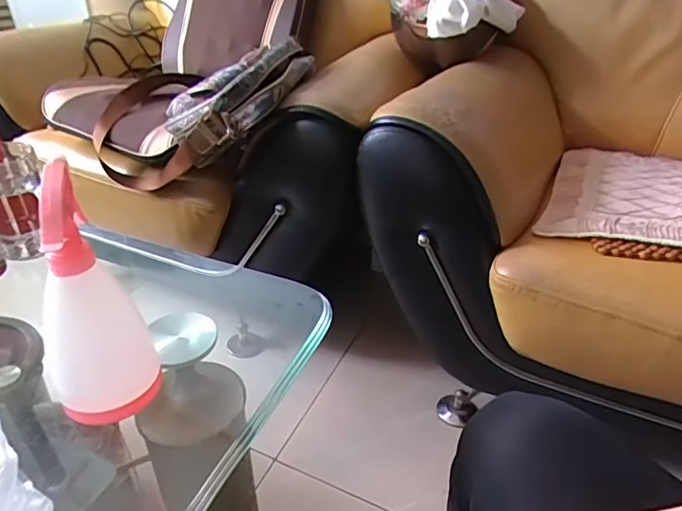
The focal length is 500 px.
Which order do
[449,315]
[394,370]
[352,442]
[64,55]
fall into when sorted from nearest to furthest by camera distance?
[449,315] → [352,442] → [394,370] → [64,55]

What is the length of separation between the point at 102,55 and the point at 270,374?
987 mm

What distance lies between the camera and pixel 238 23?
1179 mm

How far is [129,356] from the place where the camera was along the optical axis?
0.416 m

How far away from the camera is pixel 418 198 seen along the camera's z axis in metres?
0.742

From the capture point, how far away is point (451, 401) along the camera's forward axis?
99.8cm

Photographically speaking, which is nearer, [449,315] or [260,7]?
[449,315]

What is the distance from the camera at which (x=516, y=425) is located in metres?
0.380

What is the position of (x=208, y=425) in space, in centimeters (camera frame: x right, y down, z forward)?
(-14.4, 18.5, 53.9)

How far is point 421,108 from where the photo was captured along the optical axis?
0.718m

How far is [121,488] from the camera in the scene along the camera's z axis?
68.7cm

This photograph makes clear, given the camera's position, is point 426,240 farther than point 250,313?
No

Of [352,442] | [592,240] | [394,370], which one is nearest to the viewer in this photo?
[592,240]

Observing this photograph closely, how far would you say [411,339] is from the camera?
108.6 cm

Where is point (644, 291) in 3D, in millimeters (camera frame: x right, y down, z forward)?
(391, 46, 640)

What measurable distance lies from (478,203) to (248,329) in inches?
25.98

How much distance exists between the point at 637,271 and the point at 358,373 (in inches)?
23.59

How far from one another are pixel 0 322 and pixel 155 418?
48.3cm

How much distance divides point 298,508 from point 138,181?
65.8 centimetres

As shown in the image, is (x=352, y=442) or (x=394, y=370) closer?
(x=352, y=442)

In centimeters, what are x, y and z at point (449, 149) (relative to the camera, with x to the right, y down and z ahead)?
(15.1, -14.7, 68.7)

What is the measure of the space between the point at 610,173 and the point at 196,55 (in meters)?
0.986

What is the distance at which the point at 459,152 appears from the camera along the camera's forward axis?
690mm
